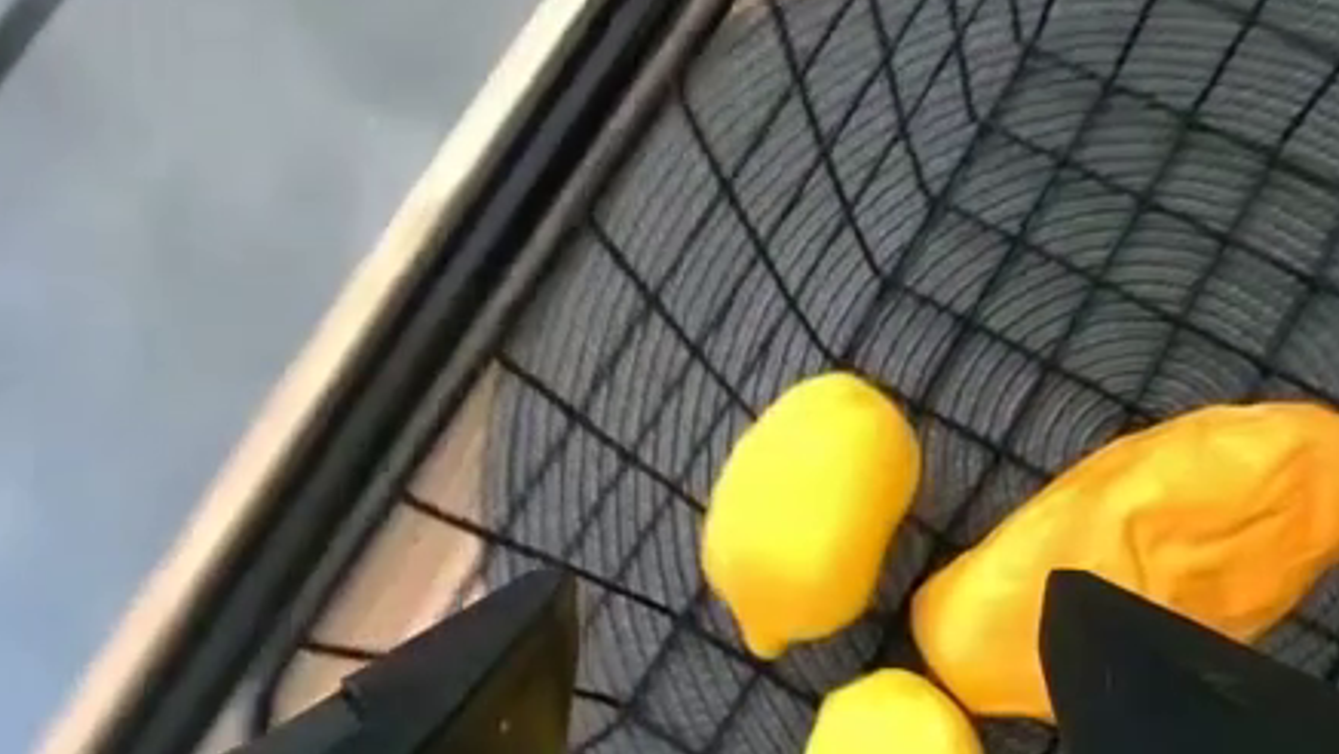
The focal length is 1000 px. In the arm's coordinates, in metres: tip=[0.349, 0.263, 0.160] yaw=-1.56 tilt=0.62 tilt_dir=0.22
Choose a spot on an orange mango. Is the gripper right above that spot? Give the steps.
Orange mango: at (1162, 547)
Where the gripper would land: (870, 667)
Offset right in the image ≈ 0.066 m
Offset up in the image ≈ 0.024 m
Image right, in the arm's axes = (cos(yaw), sin(yaw)) = (cos(-1.56), sin(-1.56)) = (0.011, -1.000)
Image up, in the arm's axes = (-sin(yaw), cos(yaw)) = (1.000, 0.011)
Move = offset right · image right + offset up · image up = 0.066 · (0.011, -1.000) + 0.024 · (1.000, 0.011) = (0.025, -0.066) m
Target = tip + move = (0.349, 0.263) + (0.025, -0.066) = (0.374, 0.197) m
Distance to move = √(0.025² + (-0.066)²) = 0.071 m
Lined up (within 0.02 m)? 0.071 ≥ 0.02, so no
